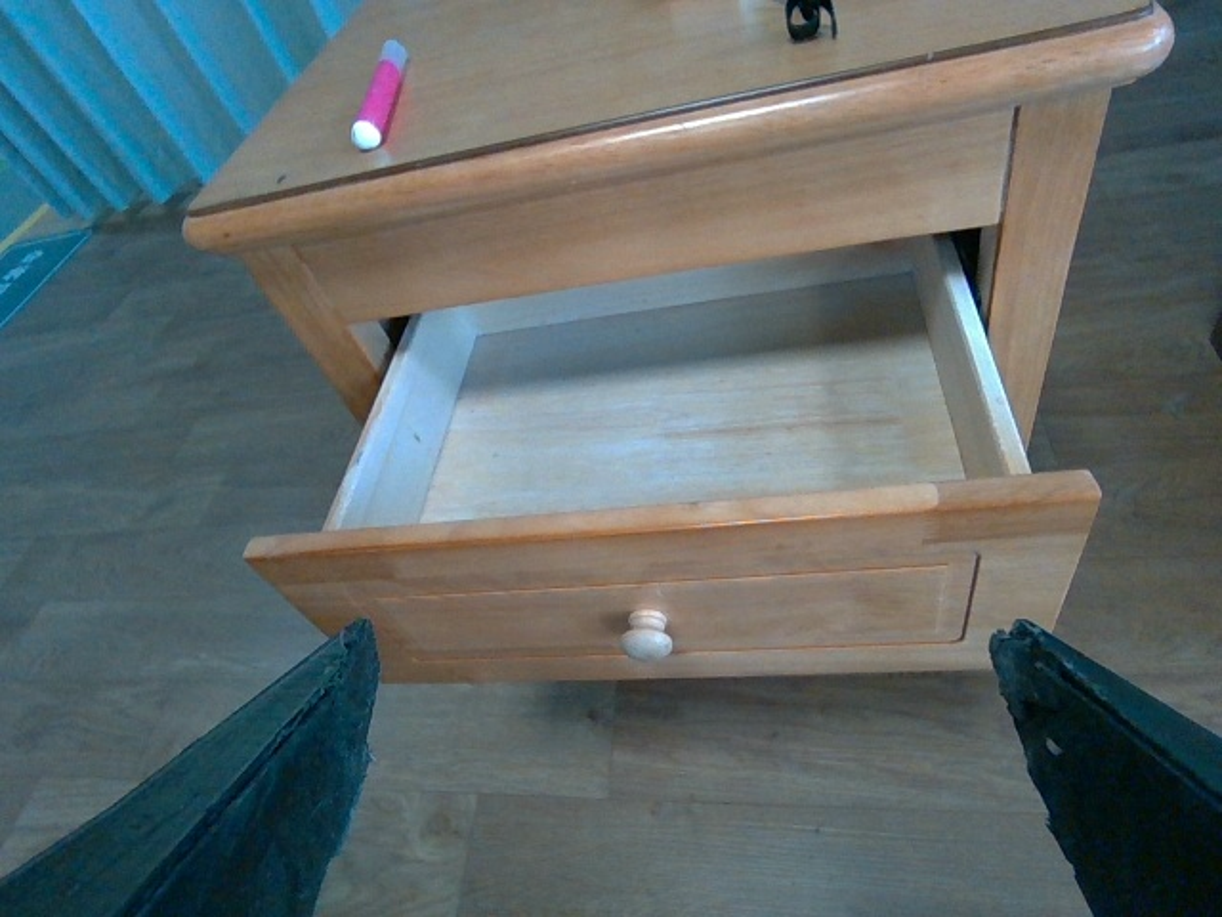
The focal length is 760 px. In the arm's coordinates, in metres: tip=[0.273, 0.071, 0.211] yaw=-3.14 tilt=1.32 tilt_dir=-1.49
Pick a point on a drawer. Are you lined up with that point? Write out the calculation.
Drawer: pixel (760, 463)
Where the gripper would land if lowered vertically: below the picture
Error right in the picture ≈ 0.012 m
Error up in the picture ≈ 0.268 m
Picture right, in the arm's axes = (cos(yaw), sin(yaw)) = (cos(-3.14), sin(-3.14)) = (-1.000, -0.002)
Picture up, in the arm's axes = (-sin(yaw), cos(yaw)) = (0.002, -1.000)
Move = error right × picture right + error up × picture up = 0.012 × (-1.000, -0.002) + 0.268 × (0.002, -1.000) = (-0.011, -0.268) m
New position = tip + move = (0.273, 0.071) + (-0.011, -0.268) = (0.262, -0.197) m
Distance to move = √((-0.011)² + (-0.268)²) = 0.268 m
Lined up (within 0.02 m)? 0.268 ≥ 0.02, so no
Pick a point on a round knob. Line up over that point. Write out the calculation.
Round knob: pixel (646, 640)
Where the gripper would land if lowered vertically: below the picture
Error right in the picture ≈ -0.052 m
Error up in the picture ≈ 0.133 m
Picture right, in the arm's axes = (cos(yaw), sin(yaw)) = (cos(-3.14), sin(-3.14)) = (-1.000, -0.002)
Picture up, in the arm's axes = (-sin(yaw), cos(yaw)) = (0.002, -1.000)
Move = error right × picture right + error up × picture up = -0.052 × (-1.000, -0.002) + 0.133 × (0.002, -1.000) = (0.052, -0.133) m
New position = tip + move = (0.273, 0.071) + (0.052, -0.133) = (0.325, -0.062) m
Distance to move = √(0.052² + (-0.133)²) = 0.143 m
Lined up to begin with (within 0.02 m)? 0.143 ≥ 0.02, so no
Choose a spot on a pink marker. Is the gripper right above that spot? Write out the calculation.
Pink marker: pixel (371, 123)
Where the gripper would land if lowered vertically: below the picture
Error right in the picture ≈ -0.150 m
Error up in the picture ≈ 0.349 m
Picture right, in the arm's axes = (cos(yaw), sin(yaw)) = (cos(-3.14), sin(-3.14)) = (-1.000, -0.002)
Picture up, in the arm's axes = (-sin(yaw), cos(yaw)) = (0.002, -1.000)
Move = error right × picture right + error up × picture up = -0.150 × (-1.000, -0.002) + 0.349 × (0.002, -1.000) = (0.151, -0.349) m
New position = tip + move = (0.273, 0.071) + (0.151, -0.349) = (0.424, -0.278) m
Distance to move = √(0.151² + (-0.349)²) = 0.380 m
Lined up (within 0.02 m)? 0.380 ≥ 0.02, so no
